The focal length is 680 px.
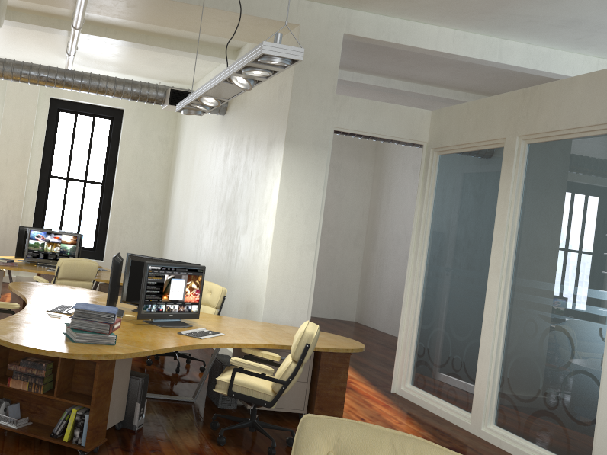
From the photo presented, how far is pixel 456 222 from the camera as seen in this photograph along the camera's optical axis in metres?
8.05

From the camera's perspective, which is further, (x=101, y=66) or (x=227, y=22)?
(x=101, y=66)

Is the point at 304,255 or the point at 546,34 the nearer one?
the point at 304,255

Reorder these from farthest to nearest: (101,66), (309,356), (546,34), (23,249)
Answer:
1. (101,66)
2. (23,249)
3. (546,34)
4. (309,356)

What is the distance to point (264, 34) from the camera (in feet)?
27.7

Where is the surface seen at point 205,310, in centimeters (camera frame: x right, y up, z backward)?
(-113, -97, -785)

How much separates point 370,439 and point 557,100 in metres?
5.04

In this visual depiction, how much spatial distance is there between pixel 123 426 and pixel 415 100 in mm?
9216

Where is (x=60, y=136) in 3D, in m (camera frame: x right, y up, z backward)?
(-7.67, 2.90, -20.55)

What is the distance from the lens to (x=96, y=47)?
10.9 metres

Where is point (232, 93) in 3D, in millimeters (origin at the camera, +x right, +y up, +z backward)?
(-627, 1210, -6087)

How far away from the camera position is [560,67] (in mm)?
9274

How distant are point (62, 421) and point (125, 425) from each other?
92cm

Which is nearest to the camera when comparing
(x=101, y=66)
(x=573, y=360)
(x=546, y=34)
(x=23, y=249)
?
(x=573, y=360)

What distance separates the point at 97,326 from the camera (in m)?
4.60

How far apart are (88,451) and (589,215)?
455cm

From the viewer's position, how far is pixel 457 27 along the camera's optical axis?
28.4 feet

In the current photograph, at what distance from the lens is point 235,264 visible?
9122 millimetres

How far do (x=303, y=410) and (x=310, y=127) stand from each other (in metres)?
3.25

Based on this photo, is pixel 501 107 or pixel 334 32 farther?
pixel 334 32

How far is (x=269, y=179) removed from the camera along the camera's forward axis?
8.27 meters

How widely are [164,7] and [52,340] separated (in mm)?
4644

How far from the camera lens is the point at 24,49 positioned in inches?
451
